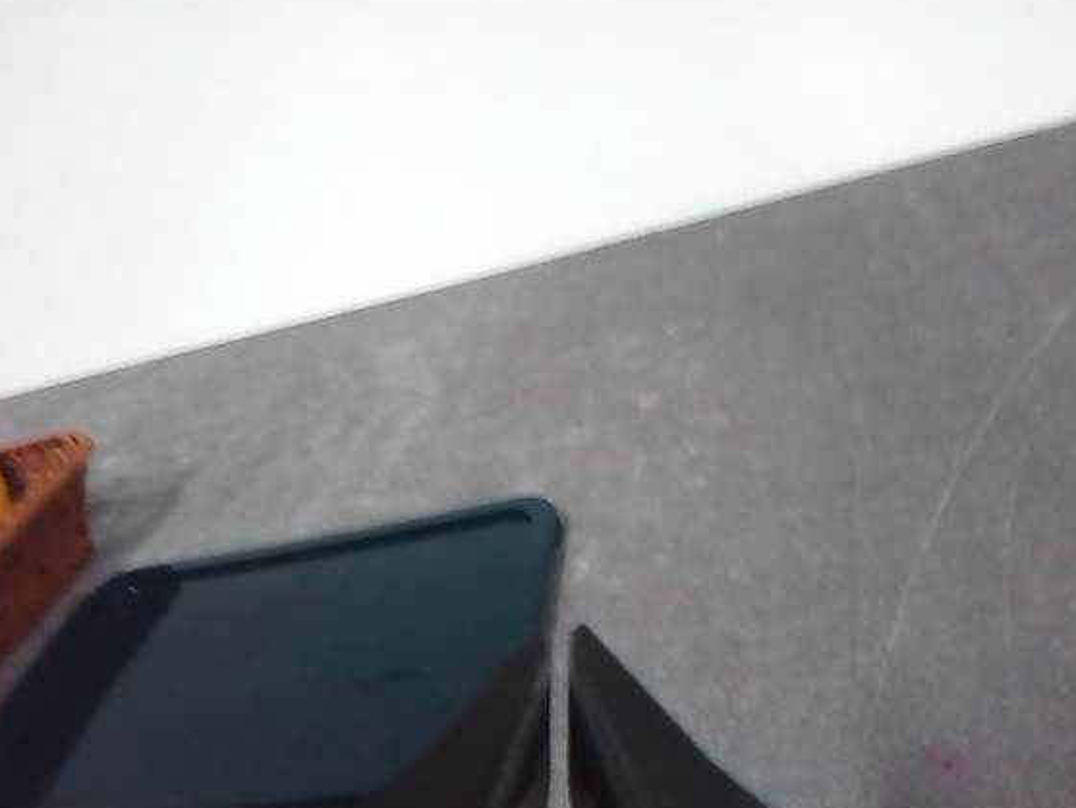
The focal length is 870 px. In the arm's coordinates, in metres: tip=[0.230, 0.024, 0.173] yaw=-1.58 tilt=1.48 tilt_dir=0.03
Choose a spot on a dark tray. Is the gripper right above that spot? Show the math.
Dark tray: at (288, 692)
Spot straight below the gripper: below the picture
Error right in the picture ≈ -0.165 m
Error up in the picture ≈ 0.182 m
Picture right, in the arm's axes = (cos(yaw), sin(yaw)) = (cos(-1.58), sin(-1.58)) = (-0.009, -1.000)
Picture up, in the arm's axes = (-sin(yaw), cos(yaw)) = (1.000, -0.009)
Move = error right · picture right + error up · picture up = -0.165 · (-0.009, -1.000) + 0.182 · (1.000, -0.009) = (0.183, 0.163) m
Goal = tip + move = (0.230, 0.024) + (0.183, 0.163) = (0.413, 0.187) m
Length of the move = √(0.183² + 0.163²) = 0.245 m
Lined up (within 0.02 m)? 0.245 ≥ 0.02, so no
